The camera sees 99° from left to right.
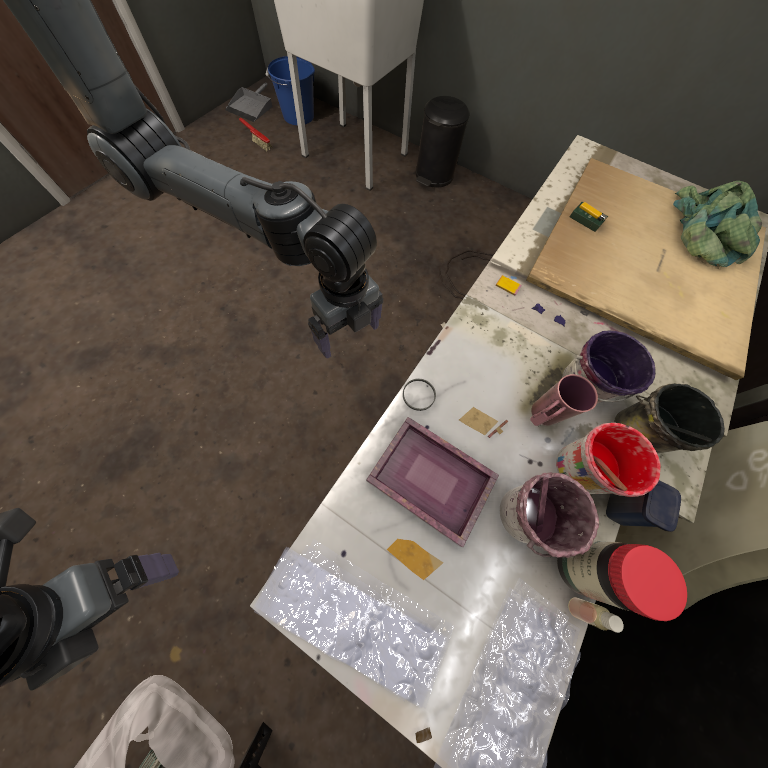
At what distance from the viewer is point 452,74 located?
179.3cm

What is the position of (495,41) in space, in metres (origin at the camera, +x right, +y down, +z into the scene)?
(0.546, -1.676, 1.593)

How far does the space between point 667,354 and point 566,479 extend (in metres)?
0.540

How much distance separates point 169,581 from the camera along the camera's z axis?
3.846 ft

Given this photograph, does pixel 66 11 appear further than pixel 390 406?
No

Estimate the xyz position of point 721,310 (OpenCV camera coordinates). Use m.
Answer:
(0.902, -0.196, 0.869)

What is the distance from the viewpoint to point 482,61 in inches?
66.10

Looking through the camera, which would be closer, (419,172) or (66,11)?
(66,11)

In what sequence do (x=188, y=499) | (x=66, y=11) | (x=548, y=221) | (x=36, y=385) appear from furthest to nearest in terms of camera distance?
1. (x=36, y=385)
2. (x=188, y=499)
3. (x=548, y=221)
4. (x=66, y=11)

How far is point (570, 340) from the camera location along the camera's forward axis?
831 millimetres

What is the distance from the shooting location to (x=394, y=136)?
2.235m

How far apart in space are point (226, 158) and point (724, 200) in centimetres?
243.9

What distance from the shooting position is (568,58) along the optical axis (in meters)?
1.499

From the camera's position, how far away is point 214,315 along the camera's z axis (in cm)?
161.0

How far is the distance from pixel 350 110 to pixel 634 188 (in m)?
2.072

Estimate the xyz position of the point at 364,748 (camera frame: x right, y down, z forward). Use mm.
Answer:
(-62, 1152, 1028)

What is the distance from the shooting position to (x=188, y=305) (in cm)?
162.4

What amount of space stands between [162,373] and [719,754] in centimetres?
196.6

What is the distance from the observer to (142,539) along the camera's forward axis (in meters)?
1.219

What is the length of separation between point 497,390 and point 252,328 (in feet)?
4.146

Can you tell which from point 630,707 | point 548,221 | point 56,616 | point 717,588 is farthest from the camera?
point 548,221

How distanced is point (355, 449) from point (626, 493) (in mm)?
996

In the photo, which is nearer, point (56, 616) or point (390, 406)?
point (56, 616)
